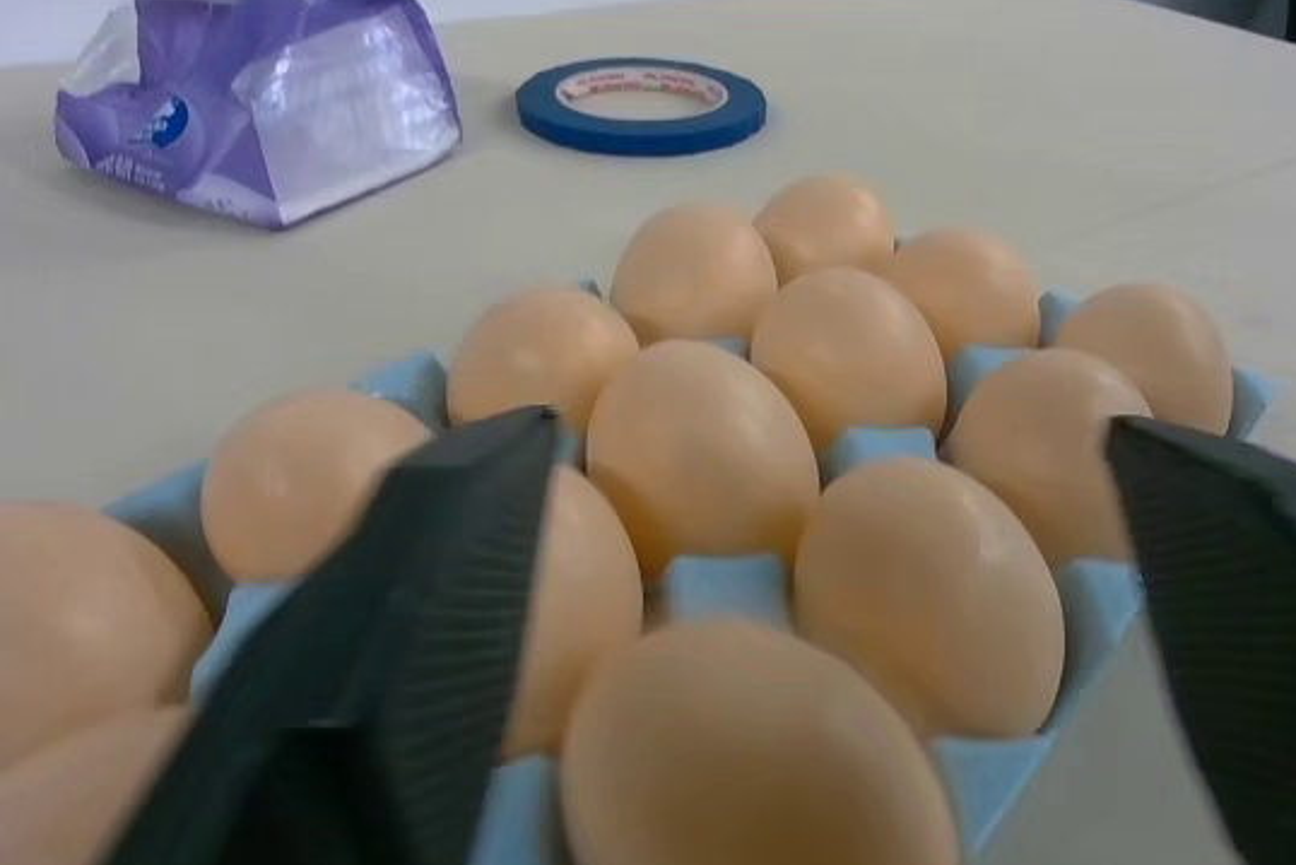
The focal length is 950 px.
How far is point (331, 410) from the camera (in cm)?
16.0
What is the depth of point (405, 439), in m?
0.164
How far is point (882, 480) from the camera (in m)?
0.159
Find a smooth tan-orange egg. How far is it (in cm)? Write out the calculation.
Position in the image: (757, 813)
Opposite edges: (560, 790), (943, 790)
Apparent size = 943 − 560 = 383 px
Real size ≈ 4.6 cm
Depth = focal length × real size / apparent size = 950 × 4.6 / 383 = 11.4 cm
